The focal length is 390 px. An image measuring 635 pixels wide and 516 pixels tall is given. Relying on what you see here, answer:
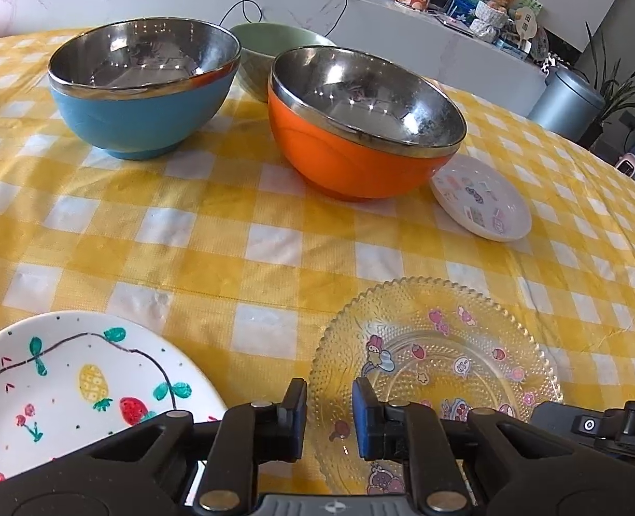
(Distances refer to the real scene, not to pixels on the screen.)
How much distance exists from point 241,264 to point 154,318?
0.05m

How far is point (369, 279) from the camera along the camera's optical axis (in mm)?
214

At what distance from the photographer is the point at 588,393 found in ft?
0.66

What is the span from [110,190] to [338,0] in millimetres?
1306

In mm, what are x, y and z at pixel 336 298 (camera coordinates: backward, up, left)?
(-200, -21, -10)

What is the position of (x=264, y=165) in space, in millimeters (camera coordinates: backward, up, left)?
(-253, 63, 36)

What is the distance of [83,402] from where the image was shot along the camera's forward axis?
0.418 feet

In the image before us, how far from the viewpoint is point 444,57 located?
131.3 centimetres

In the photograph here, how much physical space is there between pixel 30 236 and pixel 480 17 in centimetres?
168.2

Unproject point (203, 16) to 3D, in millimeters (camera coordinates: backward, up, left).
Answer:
(-1167, 886, 417)

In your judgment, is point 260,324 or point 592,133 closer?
point 260,324

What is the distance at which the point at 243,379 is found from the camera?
0.16m

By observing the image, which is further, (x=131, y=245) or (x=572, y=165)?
(x=572, y=165)

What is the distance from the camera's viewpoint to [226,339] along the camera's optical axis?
170 millimetres

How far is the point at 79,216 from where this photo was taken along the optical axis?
0.19 m

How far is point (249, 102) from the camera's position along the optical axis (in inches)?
11.88

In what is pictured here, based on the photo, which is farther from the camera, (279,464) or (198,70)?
(198,70)

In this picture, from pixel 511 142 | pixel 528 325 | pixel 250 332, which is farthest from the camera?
pixel 511 142

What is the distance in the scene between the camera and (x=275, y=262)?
205 mm

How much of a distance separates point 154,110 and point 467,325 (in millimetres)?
209

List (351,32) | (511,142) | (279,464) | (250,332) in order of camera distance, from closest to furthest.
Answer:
(279,464) → (250,332) → (511,142) → (351,32)

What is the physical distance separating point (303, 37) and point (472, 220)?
0.723ft

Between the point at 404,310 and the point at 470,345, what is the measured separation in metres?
0.04
